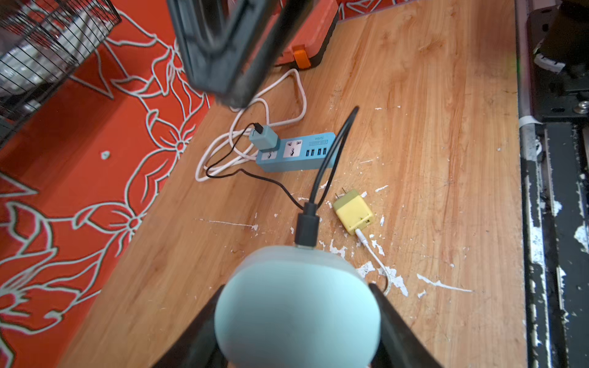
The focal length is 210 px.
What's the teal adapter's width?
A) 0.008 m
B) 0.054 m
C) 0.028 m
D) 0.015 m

B) 0.054 m

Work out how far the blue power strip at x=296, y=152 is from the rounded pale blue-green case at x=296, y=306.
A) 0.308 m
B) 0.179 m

A) 0.308 m

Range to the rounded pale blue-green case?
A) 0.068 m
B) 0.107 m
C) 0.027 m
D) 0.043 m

A) 0.068 m

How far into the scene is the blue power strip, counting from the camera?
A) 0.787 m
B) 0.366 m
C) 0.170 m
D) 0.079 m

B) 0.366 m

